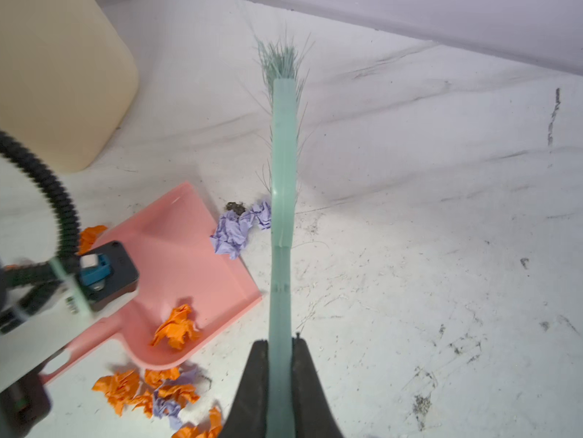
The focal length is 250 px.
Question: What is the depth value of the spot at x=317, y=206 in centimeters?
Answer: ~28.1 cm.

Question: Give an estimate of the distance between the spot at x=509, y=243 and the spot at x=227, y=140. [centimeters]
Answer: ~32.8 cm.

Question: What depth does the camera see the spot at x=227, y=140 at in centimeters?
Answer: ~29.9 cm.

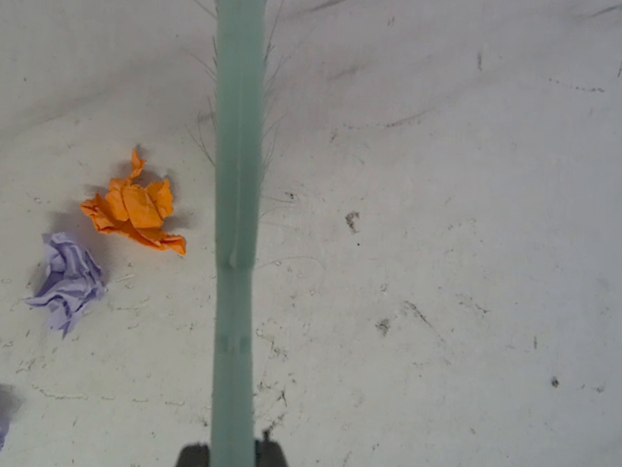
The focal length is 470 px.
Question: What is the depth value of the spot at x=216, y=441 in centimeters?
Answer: ~8.2 cm.

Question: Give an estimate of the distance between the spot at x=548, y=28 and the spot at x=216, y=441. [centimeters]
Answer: ~31.8 cm.

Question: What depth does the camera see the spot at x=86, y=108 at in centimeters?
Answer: ~19.9 cm.

